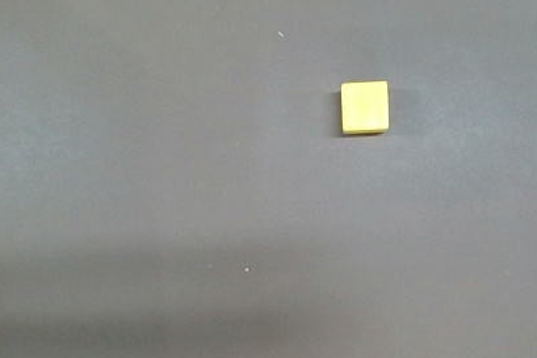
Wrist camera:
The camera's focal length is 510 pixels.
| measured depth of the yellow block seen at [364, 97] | 54.0 cm |
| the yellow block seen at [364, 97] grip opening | 4.9 cm |
